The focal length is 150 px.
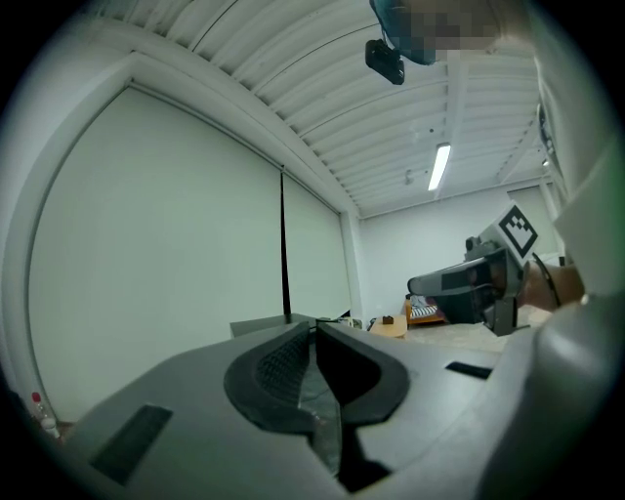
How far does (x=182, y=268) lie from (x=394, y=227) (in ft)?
13.512

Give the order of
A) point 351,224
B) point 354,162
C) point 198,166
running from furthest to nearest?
point 351,224 → point 354,162 → point 198,166

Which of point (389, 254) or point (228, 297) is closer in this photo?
point (228, 297)

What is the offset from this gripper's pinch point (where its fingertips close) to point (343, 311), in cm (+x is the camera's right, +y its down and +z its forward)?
(52.6, 99.8, 229.1)

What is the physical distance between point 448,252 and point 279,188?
3.856 metres

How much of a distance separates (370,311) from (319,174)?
10.100 ft

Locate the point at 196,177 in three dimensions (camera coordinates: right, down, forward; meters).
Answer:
(-0.806, -0.510, 0.813)

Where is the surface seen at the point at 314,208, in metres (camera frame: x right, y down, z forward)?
(0.042, -0.653, 2.255)

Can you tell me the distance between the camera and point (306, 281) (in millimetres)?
1669

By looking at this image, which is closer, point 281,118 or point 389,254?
point 281,118

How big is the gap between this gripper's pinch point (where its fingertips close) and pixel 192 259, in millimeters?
962

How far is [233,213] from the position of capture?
1.053m

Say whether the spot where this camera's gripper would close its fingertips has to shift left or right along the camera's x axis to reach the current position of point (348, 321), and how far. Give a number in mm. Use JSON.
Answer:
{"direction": "right", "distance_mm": 505}

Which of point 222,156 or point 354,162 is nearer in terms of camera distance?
point 222,156

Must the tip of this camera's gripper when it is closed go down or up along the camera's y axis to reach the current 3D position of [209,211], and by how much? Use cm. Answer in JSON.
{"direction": "up", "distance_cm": 32.1}

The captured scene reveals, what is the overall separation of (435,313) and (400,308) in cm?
94.5

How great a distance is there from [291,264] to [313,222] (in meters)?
0.863

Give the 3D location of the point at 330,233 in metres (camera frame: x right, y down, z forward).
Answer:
(0.324, -0.287, 2.576)

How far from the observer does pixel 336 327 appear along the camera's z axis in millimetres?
98

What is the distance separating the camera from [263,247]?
1258 mm

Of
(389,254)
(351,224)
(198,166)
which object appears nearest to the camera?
(198,166)

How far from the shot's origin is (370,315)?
3081 millimetres

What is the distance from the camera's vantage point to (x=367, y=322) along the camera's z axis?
2.800 meters

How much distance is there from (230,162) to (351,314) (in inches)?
118.76

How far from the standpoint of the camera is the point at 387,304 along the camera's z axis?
3.331m

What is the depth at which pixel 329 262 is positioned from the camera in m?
2.290

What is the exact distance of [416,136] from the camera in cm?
150.6
